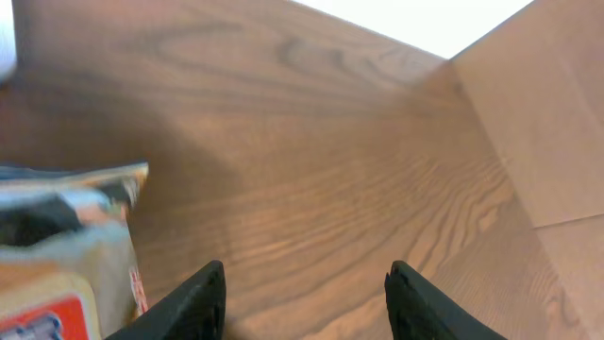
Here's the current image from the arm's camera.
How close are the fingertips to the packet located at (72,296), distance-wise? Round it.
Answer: 7 centimeters.
